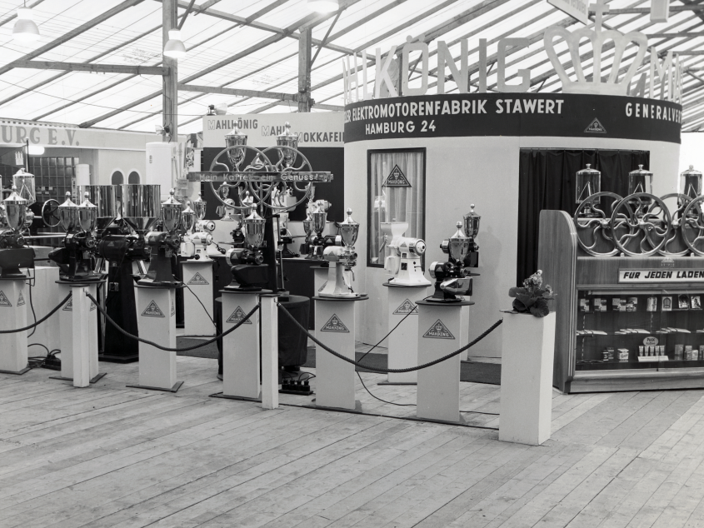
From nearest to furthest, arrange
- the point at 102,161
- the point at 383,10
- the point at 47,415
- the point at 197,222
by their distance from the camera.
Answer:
the point at 47,415 → the point at 197,222 → the point at 383,10 → the point at 102,161

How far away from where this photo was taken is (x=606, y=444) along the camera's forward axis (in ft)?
16.7

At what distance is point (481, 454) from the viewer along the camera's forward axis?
15.9 ft

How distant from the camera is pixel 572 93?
776cm

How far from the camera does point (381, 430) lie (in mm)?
5381

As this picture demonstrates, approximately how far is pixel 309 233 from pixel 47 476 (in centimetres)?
575

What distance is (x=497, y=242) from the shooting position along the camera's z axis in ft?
25.8

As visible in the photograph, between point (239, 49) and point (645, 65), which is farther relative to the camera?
point (645, 65)

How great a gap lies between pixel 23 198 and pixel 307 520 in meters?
4.85

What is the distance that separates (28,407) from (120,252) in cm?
176

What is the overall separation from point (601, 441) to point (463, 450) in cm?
93

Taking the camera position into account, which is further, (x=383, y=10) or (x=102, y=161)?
(x=102, y=161)

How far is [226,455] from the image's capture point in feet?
15.8

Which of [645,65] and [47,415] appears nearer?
[47,415]

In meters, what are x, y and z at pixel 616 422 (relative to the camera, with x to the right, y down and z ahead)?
(1.84, 1.10, 5.64)

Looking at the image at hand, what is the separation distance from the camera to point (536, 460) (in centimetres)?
473

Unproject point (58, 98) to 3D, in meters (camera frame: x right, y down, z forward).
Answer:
(-6.45, -3.64, 18.05)

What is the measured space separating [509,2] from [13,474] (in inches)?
576

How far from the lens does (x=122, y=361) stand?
7639 mm

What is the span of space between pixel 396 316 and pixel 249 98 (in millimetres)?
14953

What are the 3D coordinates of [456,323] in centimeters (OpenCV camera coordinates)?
(71, 40, 555)

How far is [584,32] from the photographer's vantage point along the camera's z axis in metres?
7.83

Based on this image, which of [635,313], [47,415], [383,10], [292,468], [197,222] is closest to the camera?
[292,468]
